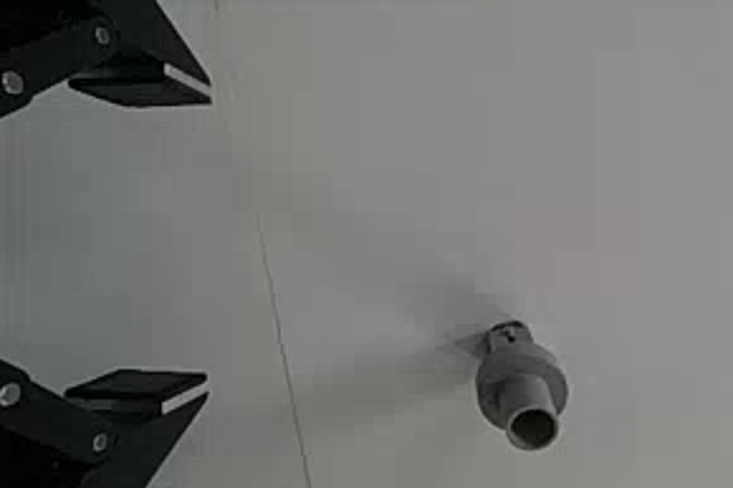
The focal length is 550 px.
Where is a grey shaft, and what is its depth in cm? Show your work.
Location: (524, 398)
Edges: (517, 378), (541, 448)
Size in the image = √((541 − 517)² + (448 − 378)²) = 74 px
Actual size ≈ 5.2 cm
Depth = focal length × actual size / size in the image = 550 × 5.2 / 74 = 38.6 cm
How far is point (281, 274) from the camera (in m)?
0.46
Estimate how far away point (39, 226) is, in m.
0.44
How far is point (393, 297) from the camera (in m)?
0.47
